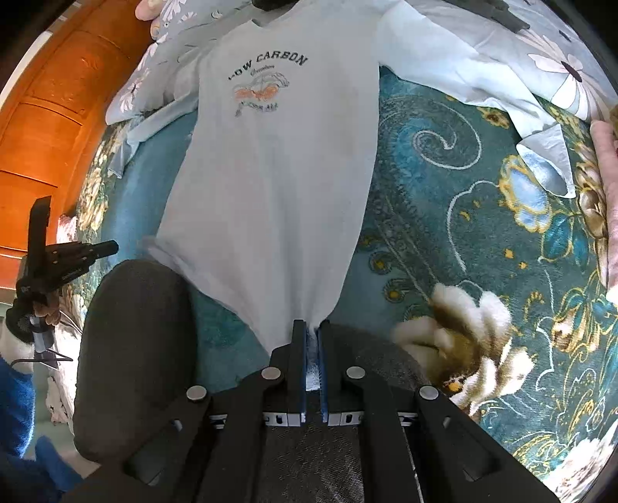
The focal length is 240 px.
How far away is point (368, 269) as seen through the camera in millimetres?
211

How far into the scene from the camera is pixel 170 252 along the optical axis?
28.5 centimetres

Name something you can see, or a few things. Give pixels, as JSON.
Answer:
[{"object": "orange wooden wardrobe", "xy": [46, 115]}]

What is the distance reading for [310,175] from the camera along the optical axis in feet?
0.62

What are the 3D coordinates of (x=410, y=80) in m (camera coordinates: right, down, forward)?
(0.128, -0.232, 0.210)

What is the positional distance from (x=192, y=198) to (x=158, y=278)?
0.11 m

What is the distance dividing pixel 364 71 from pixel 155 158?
1.349 feet

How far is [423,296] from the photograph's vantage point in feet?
0.62

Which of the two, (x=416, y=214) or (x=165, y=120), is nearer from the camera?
(x=416, y=214)

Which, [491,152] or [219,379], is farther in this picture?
[219,379]

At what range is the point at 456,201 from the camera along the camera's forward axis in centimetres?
18.8

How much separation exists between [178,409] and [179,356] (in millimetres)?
224

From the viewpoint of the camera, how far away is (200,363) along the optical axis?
0.886 feet

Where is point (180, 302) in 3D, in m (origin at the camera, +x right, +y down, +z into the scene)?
(-0.161, 0.047, 0.266)

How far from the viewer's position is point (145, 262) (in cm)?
26.5

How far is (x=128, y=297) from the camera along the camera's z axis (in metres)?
0.22

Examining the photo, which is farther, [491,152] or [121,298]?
[121,298]

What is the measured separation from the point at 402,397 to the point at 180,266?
11.44 inches
